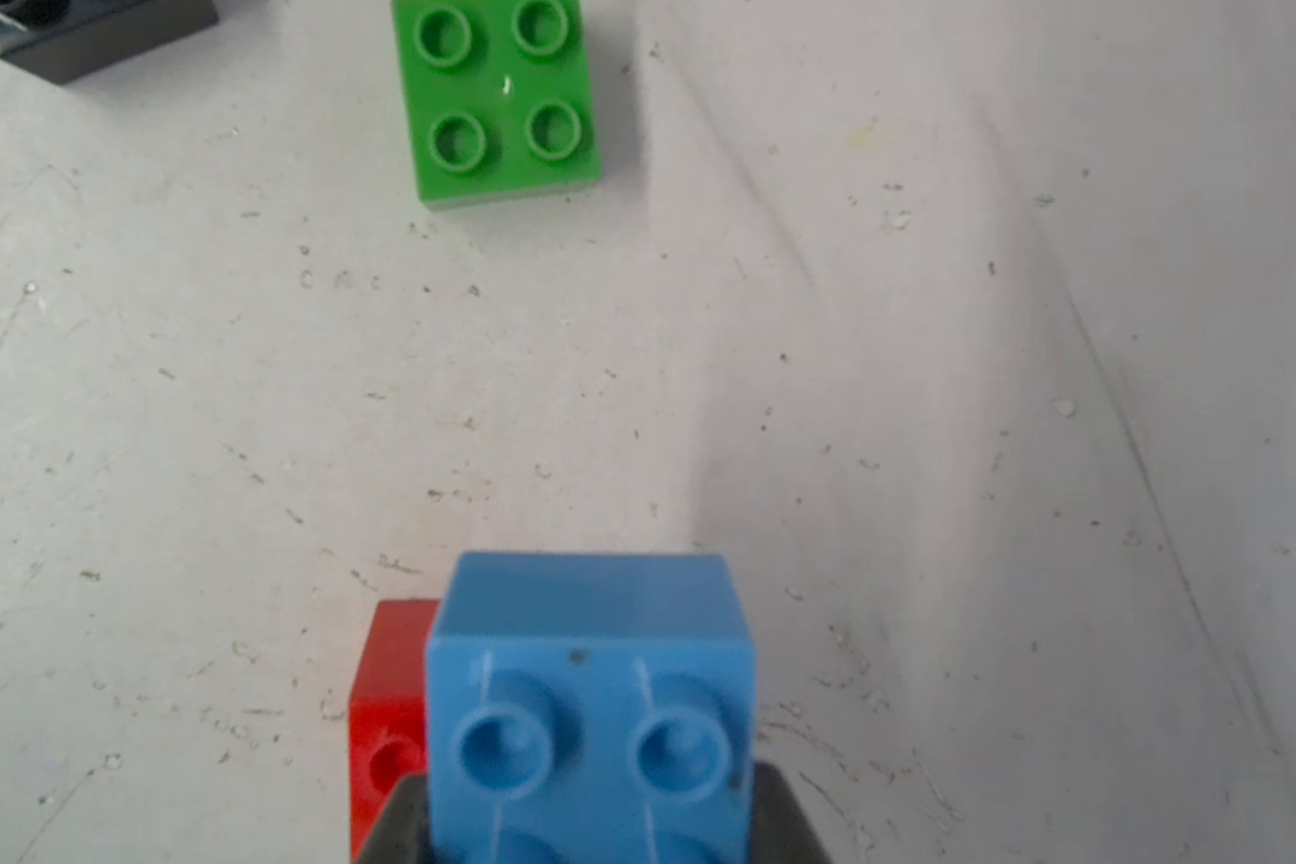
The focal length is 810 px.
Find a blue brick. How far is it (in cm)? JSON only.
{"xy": [587, 659], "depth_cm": 7.5}
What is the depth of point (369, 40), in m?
0.153
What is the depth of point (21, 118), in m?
0.147
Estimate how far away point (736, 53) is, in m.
0.162
